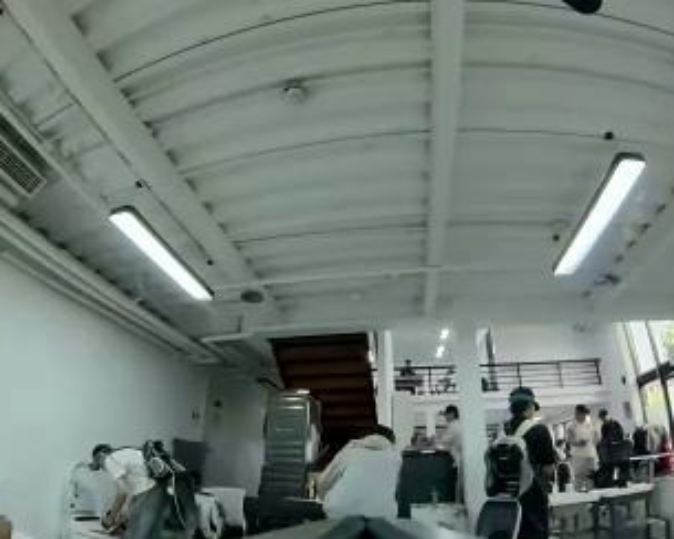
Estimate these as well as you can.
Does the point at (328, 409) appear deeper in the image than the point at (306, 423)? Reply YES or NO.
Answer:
YES
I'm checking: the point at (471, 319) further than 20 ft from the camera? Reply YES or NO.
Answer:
NO
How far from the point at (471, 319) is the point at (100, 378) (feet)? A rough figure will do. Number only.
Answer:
13
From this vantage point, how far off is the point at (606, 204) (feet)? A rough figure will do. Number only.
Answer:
6
